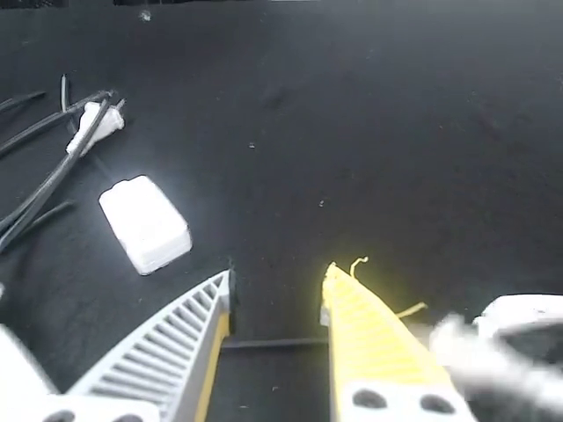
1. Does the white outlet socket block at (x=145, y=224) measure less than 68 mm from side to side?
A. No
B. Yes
B. Yes
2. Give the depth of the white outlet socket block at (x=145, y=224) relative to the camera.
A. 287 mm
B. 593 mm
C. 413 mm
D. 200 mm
D. 200 mm
